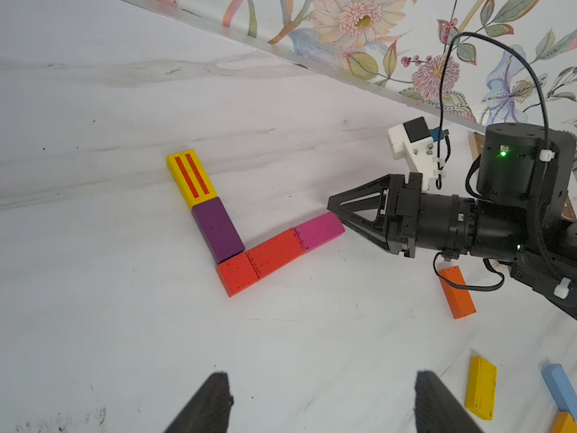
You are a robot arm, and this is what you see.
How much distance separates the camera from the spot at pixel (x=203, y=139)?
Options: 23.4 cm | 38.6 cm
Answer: 38.6 cm
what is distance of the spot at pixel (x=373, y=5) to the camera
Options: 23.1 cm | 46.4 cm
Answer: 46.4 cm
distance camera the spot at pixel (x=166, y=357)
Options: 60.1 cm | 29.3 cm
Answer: 29.3 cm
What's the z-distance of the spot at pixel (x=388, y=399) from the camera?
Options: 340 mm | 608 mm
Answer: 340 mm
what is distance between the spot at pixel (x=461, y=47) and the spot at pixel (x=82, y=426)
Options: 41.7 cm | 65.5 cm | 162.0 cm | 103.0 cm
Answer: 65.5 cm
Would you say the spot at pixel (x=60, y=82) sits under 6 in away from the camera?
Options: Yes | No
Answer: No
